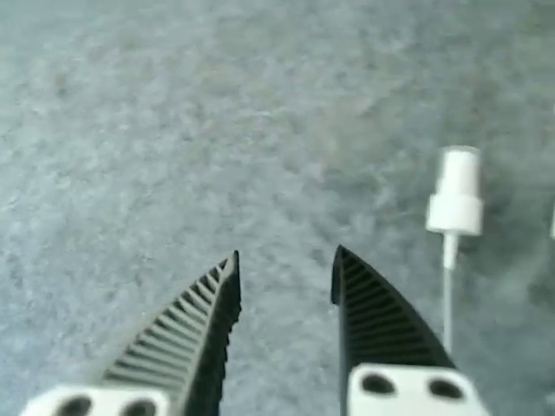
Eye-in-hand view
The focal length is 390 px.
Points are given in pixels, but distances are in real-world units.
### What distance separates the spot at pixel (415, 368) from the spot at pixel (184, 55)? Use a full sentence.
A string stretched from the spot at pixel (415, 368) to the spot at pixel (184, 55) would measure 203 mm.

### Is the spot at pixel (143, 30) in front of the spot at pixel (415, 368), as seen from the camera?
No.

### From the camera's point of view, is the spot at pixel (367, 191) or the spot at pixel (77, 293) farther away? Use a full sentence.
Between the spot at pixel (367, 191) and the spot at pixel (77, 293), the one that lies farther from the camera is the spot at pixel (77, 293).

